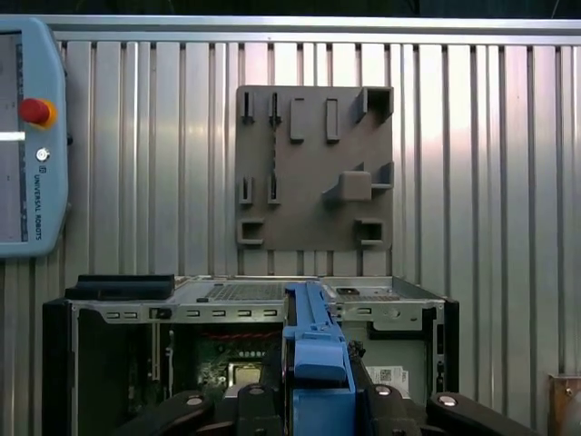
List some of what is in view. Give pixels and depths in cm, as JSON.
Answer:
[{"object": "teach pendant", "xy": [27, 136], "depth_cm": 43.3}]

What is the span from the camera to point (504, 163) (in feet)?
1.60

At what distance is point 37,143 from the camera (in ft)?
1.42

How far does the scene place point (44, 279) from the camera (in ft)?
1.55

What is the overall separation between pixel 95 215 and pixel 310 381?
17.66 inches

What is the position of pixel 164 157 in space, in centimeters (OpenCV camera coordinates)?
(-16.8, -8.6, 47.7)

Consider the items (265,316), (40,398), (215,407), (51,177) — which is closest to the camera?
(215,407)

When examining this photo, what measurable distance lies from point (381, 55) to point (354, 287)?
31.3cm

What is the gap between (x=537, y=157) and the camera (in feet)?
1.60

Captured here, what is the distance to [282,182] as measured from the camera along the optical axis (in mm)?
471

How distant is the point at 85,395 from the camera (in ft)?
1.06

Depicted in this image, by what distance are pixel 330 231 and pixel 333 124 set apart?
5.45 inches

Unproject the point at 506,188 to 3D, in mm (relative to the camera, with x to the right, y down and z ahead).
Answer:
(294, -46, 486)

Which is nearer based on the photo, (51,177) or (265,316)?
(265,316)

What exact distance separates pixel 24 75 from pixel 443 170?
54.6 cm

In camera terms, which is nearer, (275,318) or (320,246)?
(275,318)

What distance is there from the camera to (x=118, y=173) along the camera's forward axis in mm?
475

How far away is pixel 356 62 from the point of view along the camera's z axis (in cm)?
48.8
